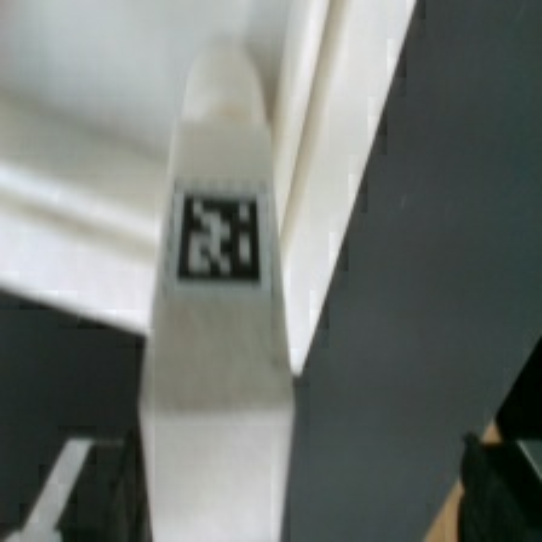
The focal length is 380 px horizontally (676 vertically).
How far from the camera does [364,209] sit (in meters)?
0.188

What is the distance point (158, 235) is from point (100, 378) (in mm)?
92

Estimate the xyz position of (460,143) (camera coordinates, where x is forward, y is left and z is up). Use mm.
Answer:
(179, -87, 32)

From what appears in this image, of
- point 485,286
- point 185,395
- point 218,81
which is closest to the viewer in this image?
point 185,395

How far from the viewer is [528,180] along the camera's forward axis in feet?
0.621

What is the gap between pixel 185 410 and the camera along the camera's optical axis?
80 millimetres

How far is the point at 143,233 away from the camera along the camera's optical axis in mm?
154

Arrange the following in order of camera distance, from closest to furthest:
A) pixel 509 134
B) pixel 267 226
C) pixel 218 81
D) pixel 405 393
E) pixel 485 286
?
pixel 267 226 → pixel 218 81 → pixel 509 134 → pixel 485 286 → pixel 405 393

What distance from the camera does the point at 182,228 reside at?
0.334 feet

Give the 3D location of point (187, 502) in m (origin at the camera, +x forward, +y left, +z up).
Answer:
(0.090, 0.021, -0.031)

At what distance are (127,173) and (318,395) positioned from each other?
13.5 cm

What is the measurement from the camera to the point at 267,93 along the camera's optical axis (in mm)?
161

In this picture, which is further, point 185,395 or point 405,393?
point 405,393

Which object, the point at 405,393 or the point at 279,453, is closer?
the point at 279,453

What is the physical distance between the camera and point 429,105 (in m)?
0.170

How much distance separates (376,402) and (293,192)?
12.8cm

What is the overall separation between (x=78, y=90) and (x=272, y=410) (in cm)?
12.3

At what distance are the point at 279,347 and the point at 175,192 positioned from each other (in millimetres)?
41

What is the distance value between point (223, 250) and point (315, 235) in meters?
0.062

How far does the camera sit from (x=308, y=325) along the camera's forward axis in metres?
0.171

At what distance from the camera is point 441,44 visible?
0.528 feet

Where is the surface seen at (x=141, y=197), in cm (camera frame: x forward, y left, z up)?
(15.1, 5.3, 1.5)

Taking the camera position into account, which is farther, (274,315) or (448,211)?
(448,211)
